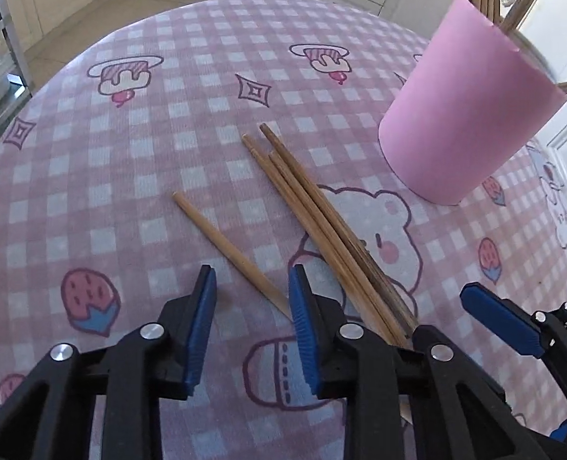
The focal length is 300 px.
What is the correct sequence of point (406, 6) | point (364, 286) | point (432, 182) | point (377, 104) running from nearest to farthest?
point (364, 286) → point (432, 182) → point (377, 104) → point (406, 6)

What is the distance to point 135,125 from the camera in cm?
14.6

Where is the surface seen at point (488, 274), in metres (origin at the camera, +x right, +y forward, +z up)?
(0.134, 0.165, -0.032)

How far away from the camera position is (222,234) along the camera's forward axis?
13.5cm

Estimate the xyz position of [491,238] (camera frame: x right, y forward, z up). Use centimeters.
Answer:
(14.7, 17.9, -1.0)

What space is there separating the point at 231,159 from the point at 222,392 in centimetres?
11.1

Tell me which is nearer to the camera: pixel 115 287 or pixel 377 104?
pixel 115 287

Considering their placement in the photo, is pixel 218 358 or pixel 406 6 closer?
pixel 218 358

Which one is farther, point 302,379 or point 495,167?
point 495,167

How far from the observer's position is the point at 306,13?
0.788ft

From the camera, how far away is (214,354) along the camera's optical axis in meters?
0.113

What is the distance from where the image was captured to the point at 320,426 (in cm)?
11.1

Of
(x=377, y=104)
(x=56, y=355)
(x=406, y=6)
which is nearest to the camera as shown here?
(x=56, y=355)

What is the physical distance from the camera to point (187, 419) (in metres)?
0.100

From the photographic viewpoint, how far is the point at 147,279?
4.66 inches

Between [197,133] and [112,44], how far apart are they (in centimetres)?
11.7

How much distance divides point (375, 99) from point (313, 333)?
0.183 metres

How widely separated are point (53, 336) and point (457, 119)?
21.0cm

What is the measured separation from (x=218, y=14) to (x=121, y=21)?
1.553 meters

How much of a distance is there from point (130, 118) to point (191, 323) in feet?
0.411

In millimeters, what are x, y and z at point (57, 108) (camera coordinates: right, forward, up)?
(-137, 137, 71)

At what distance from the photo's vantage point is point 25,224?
0.356 ft

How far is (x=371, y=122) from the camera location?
0.627 feet
